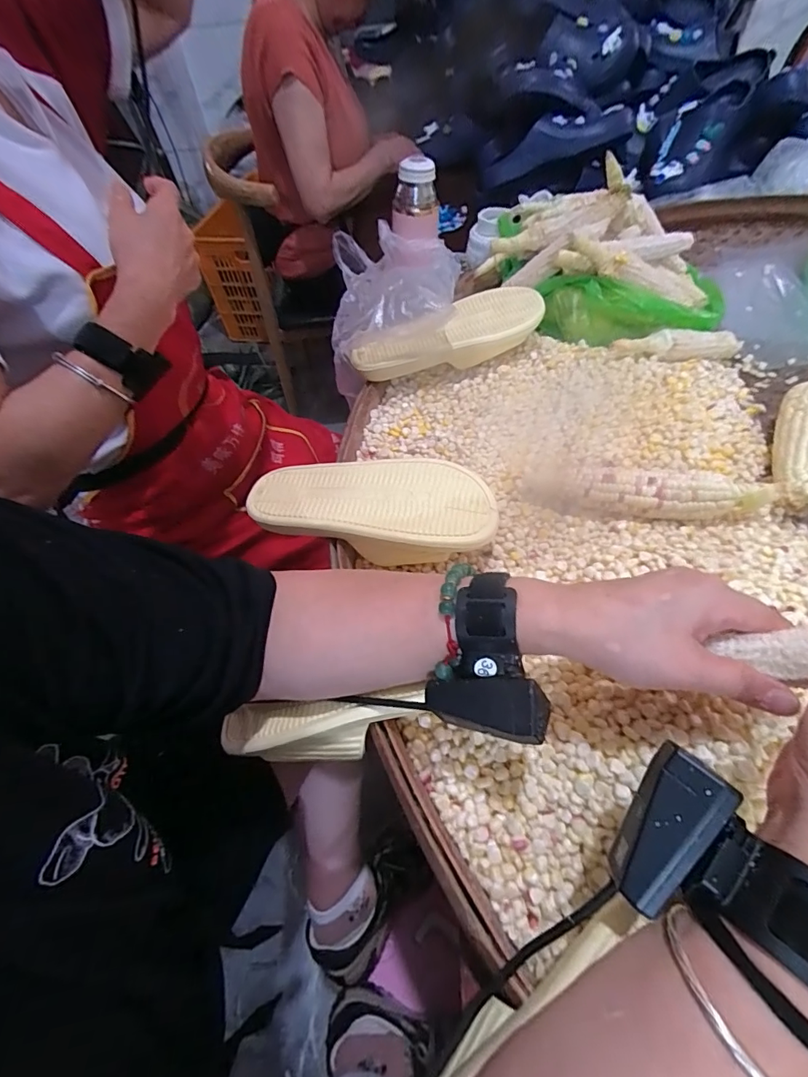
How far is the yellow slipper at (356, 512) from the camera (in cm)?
46.2
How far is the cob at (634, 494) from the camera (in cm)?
45.4
